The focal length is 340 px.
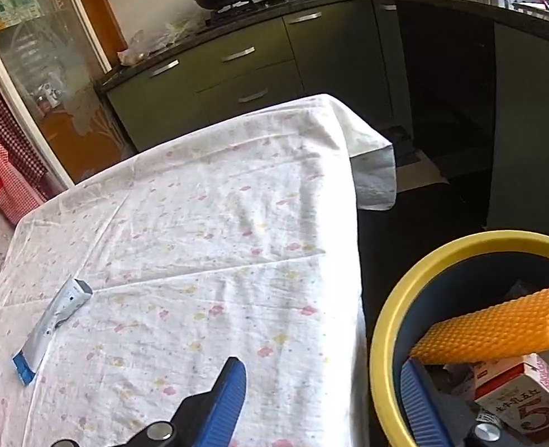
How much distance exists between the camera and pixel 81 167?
119.8 cm

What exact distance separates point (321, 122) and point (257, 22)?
121.9 centimetres

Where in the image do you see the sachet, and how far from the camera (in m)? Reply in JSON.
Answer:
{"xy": [50, 330], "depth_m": 0.273}

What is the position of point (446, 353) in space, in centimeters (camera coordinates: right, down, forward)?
(13.6, 10.1, 23.5)

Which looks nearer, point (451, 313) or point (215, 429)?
point (215, 429)

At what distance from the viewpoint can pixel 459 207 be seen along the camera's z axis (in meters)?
1.129

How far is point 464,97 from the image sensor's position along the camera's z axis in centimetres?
83.5

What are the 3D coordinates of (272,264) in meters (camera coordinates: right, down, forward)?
(-0.002, 0.030, 0.252)

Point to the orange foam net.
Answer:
[500, 330]

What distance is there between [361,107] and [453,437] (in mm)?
1683

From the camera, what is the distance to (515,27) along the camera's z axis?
19.15 inches

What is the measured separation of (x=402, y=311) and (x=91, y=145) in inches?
56.51

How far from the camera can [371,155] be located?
492mm

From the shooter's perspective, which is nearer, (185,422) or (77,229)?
(185,422)

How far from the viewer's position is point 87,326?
27.9 cm

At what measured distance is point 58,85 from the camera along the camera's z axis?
3.670ft

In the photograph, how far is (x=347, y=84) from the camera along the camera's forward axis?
1.502 metres

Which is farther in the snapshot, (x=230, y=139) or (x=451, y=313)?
(x=230, y=139)
